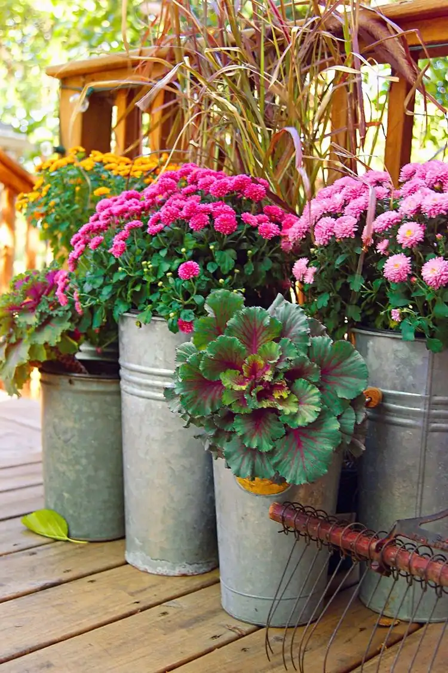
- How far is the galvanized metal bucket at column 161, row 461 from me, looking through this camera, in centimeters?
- 191 centimeters
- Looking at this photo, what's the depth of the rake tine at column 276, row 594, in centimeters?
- 170 centimeters
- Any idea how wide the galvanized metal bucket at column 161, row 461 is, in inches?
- 6 inches
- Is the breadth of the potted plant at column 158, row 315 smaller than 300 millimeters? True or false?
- false
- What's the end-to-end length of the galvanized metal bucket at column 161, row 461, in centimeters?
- 45 centimeters
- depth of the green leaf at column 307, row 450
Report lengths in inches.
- 64 inches
